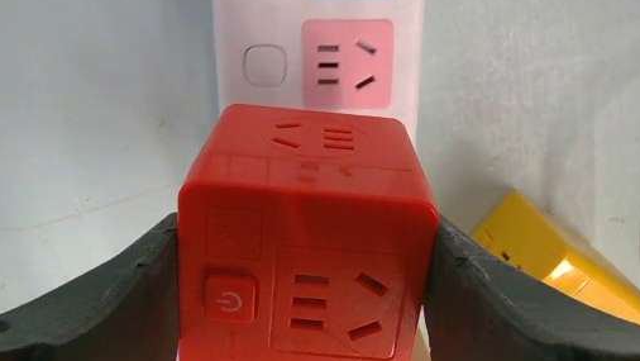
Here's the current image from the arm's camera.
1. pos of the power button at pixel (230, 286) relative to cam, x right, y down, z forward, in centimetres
(-1.9, 3.0, 12.4)
